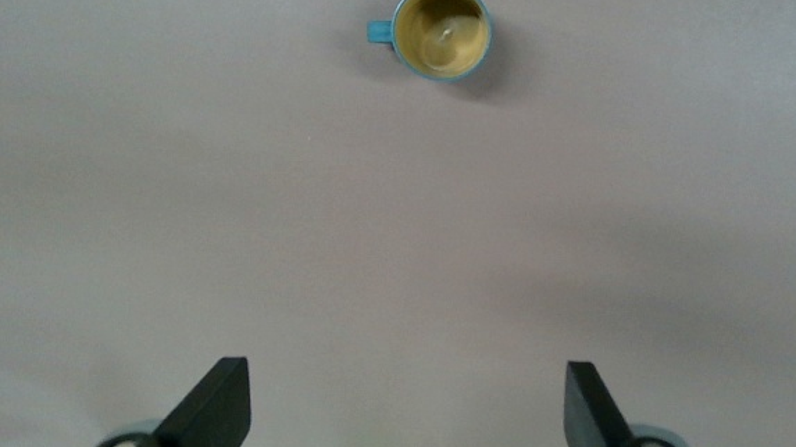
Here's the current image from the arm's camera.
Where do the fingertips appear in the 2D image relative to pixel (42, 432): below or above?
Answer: The fingertips appear above pixel (42, 432) in the 2D image.
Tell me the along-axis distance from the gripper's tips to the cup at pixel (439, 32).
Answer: Projected onto the approach axis, the distance from the fingertips to the cup at pixel (439, 32) comes to 0.394m.
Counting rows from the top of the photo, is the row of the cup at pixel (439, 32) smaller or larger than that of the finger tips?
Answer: The row number is smaller for the cup at pixel (439, 32).
